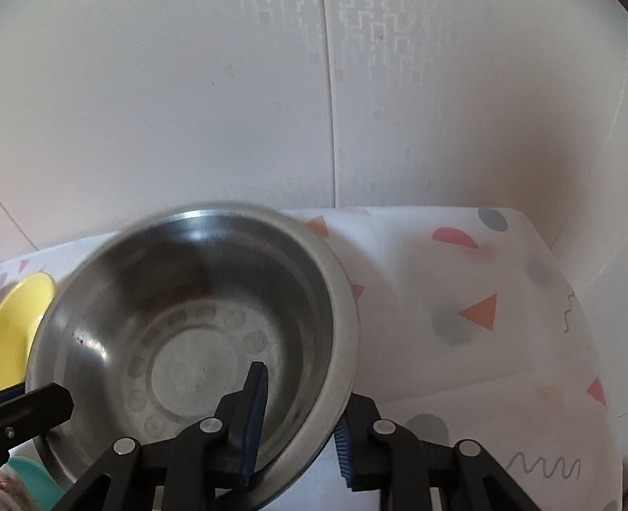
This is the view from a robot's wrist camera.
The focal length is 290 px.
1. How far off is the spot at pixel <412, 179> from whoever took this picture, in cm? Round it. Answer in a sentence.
The distance between the lens and the spot at pixel <412, 179> is 25 cm.
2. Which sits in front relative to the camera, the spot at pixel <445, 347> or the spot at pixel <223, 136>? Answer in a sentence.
For the spot at pixel <445, 347> versus the spot at pixel <223, 136>, closer to the camera is the spot at pixel <445, 347>.
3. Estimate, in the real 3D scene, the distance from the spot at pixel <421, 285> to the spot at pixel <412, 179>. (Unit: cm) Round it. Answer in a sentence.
From the spot at pixel <421, 285> to the spot at pixel <412, 179> it is 12 cm.
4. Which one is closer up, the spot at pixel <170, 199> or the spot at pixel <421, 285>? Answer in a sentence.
Comparing the spot at pixel <170, 199> with the spot at pixel <421, 285>, the nearer to the camera is the spot at pixel <421, 285>.
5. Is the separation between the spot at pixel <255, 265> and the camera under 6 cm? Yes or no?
No.
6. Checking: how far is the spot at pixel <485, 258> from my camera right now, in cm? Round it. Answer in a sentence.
Looking through the camera, the spot at pixel <485, 258> is about 19 cm away.
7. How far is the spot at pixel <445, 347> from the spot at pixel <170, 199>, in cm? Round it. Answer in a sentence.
The vector from the spot at pixel <445, 347> to the spot at pixel <170, 199> has a length of 26 cm.
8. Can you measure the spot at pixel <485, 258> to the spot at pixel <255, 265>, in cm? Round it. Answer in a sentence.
In the real scene, the spot at pixel <485, 258> and the spot at pixel <255, 265> are separated by 17 cm, point to point.
